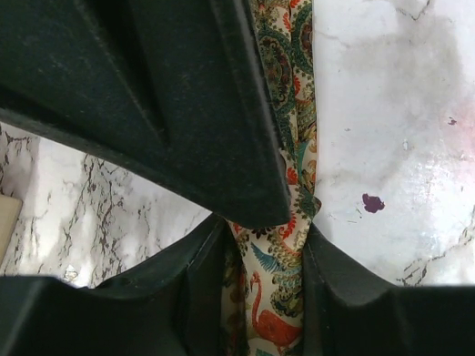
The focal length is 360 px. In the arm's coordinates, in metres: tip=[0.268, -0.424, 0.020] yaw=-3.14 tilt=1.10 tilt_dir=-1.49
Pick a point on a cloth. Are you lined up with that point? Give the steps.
Cloth: at (287, 89)
Where the gripper would land if lowered vertically: (260, 221)
Offset right in the image ≈ 0.012 m
Offset up in the image ≈ 0.056 m
Image right, in the arm's axes = (cos(yaw), sin(yaw)) = (cos(-3.14), sin(-3.14)) = (-1.000, -0.002)
Image up, in the arm's axes = (-sin(yaw), cos(yaw)) = (0.002, -1.000)
Move = offset right · image right + offset up · image up = 0.012 · (-1.000, -0.002) + 0.056 · (0.002, -1.000) = (-0.012, -0.056) m
New position = tip + move = (0.268, -0.424) + (-0.012, -0.056) = (0.256, -0.480) m
Length of the move = √((-0.012)² + (-0.056)²) = 0.057 m
Lined up (within 0.02 m)? 0.057 ≥ 0.02, so no
